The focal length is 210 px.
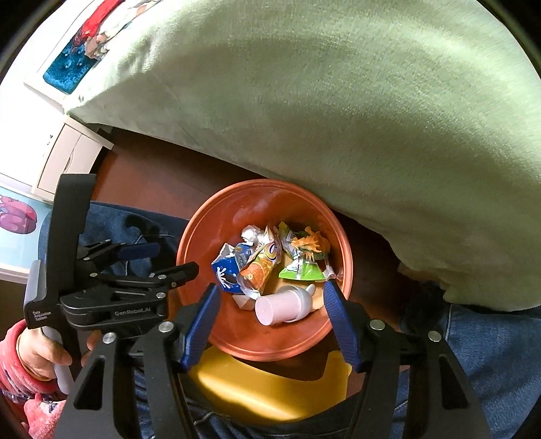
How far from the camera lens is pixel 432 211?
114 mm

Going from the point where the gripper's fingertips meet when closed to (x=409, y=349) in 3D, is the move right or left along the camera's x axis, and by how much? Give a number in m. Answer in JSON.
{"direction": "right", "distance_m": 0.052}

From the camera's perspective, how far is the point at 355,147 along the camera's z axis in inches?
4.68

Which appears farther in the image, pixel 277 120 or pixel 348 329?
pixel 277 120

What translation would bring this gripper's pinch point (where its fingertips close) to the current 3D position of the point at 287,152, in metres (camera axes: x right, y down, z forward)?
(0.013, -0.113, 0.054)

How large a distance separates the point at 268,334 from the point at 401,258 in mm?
224

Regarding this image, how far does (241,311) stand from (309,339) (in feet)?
0.504

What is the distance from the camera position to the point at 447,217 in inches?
4.17

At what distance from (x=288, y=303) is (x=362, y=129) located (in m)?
0.272

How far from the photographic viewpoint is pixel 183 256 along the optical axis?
0.906 ft

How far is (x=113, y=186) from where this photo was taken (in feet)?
2.923

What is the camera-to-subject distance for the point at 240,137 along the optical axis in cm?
20.3

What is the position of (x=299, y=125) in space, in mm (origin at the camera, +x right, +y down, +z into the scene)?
(19, -79, 134)

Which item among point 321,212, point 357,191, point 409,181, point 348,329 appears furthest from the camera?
point 321,212

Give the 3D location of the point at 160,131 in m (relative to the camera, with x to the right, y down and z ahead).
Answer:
(-0.222, -0.204, 0.333)

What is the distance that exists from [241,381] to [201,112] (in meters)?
0.349

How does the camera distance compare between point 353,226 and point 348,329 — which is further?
point 353,226

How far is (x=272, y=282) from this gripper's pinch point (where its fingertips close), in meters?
0.247

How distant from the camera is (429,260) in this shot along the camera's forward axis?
0.185 m

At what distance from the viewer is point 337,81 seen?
8.1 centimetres

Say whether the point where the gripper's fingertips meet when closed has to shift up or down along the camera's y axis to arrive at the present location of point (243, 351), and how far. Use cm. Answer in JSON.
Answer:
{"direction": "down", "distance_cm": 11.7}

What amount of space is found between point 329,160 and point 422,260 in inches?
6.45

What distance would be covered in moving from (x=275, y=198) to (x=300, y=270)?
0.132 meters

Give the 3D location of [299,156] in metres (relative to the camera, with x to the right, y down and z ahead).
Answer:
(0.024, -0.071, 0.179)

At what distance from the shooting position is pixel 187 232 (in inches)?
10.82

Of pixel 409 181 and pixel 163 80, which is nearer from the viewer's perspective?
pixel 409 181

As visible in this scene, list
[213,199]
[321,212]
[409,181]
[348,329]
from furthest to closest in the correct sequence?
[213,199]
[321,212]
[409,181]
[348,329]
